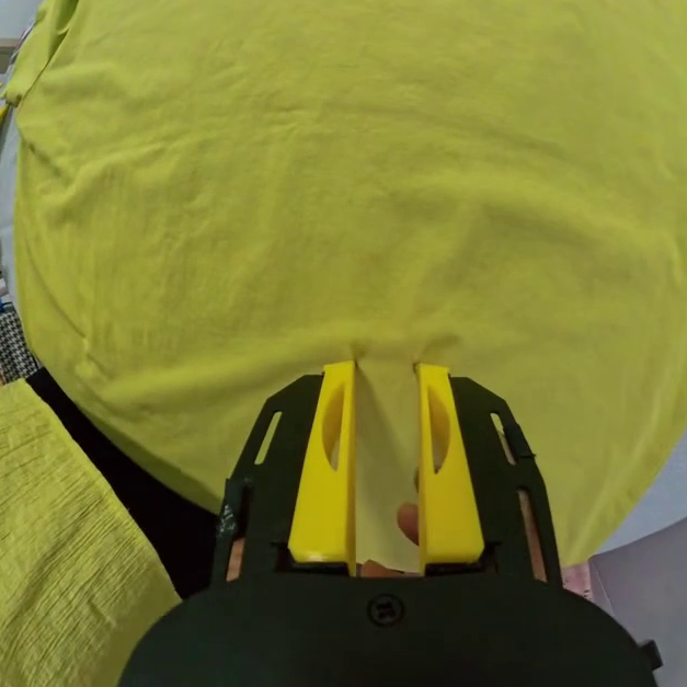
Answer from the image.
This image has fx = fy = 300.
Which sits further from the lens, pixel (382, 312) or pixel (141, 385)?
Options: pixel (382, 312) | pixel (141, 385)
pixel (141, 385)
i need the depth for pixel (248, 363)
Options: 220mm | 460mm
220mm
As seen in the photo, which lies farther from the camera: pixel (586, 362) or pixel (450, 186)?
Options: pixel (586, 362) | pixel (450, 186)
pixel (586, 362)
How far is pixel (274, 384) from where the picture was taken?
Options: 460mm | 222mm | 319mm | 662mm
222mm
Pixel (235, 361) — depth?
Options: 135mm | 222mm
222mm
